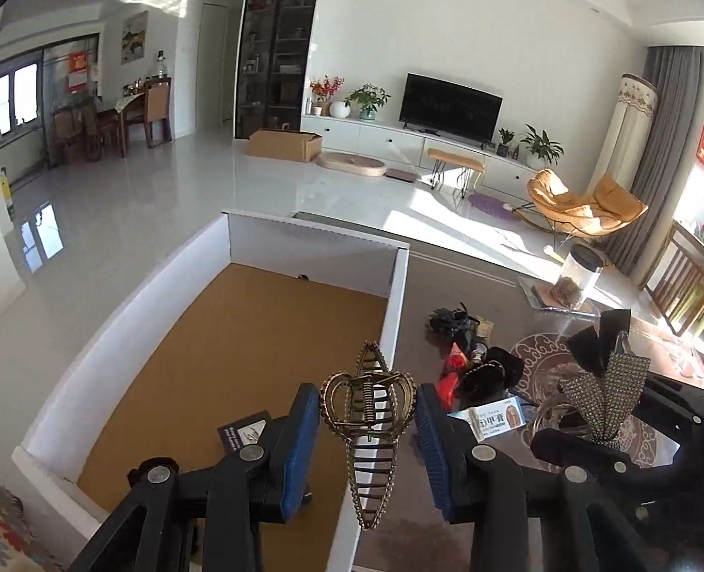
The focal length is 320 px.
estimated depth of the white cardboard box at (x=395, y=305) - 37 cm.
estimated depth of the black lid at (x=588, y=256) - 54 cm.
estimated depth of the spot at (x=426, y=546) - 23 cm.
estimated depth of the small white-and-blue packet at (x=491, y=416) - 34 cm.
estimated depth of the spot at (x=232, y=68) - 355 cm.
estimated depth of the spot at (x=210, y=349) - 40 cm.
